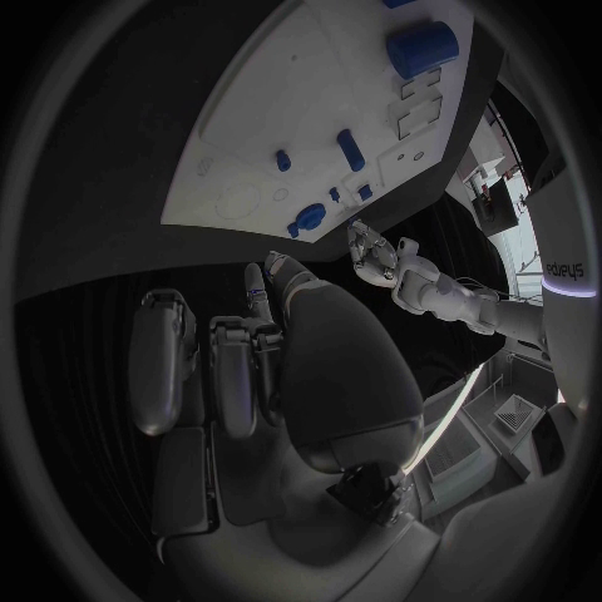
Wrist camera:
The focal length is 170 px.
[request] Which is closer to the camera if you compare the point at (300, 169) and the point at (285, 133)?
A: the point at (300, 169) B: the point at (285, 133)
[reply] B: the point at (285, 133)
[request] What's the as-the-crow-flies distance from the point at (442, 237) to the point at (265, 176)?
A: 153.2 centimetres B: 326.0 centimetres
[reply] A: 153.2 centimetres
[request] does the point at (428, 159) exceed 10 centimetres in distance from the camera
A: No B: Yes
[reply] B: Yes
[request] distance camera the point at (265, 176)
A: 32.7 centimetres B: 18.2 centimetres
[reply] B: 18.2 centimetres
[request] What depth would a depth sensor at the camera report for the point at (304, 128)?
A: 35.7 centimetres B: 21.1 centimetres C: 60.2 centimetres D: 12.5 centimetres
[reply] D: 12.5 centimetres
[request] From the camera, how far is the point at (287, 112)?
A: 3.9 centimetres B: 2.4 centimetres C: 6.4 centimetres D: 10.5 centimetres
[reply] D: 10.5 centimetres
